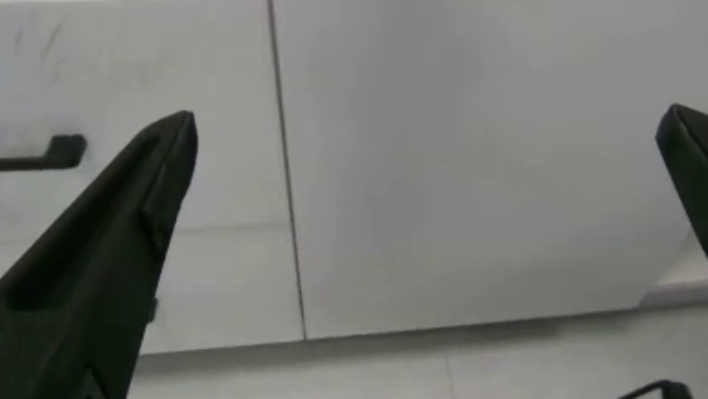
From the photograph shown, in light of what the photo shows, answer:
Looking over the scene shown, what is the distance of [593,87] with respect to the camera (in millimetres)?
421

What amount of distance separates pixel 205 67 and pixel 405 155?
0.525 feet

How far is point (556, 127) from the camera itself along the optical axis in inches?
17.66

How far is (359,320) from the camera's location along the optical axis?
64.2 cm

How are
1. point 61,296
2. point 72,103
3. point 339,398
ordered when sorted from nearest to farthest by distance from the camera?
point 61,296 → point 72,103 → point 339,398

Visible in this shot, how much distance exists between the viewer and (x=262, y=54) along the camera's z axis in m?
0.38

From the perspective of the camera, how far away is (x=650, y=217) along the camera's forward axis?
0.55 metres

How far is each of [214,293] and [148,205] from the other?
0.50 meters

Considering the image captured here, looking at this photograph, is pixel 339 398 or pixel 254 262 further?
pixel 339 398

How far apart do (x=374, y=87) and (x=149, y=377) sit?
51.6cm

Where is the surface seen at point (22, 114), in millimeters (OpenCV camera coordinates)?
(-216, -56, 404)

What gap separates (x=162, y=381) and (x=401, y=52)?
0.54 meters

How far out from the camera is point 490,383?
2.448 ft

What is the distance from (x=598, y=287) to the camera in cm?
64.3

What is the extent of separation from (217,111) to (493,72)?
0.618 feet

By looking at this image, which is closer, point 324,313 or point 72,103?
point 72,103

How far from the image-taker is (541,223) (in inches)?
21.30

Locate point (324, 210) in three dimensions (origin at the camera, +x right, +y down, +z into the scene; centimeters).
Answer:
(-2.4, 0.8, 49.7)

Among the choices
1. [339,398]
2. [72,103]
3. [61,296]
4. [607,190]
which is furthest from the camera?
[339,398]

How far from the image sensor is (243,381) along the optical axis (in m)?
0.74

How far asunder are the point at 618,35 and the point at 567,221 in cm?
20.2

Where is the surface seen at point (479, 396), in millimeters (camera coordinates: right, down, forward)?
(152, 238, 737)
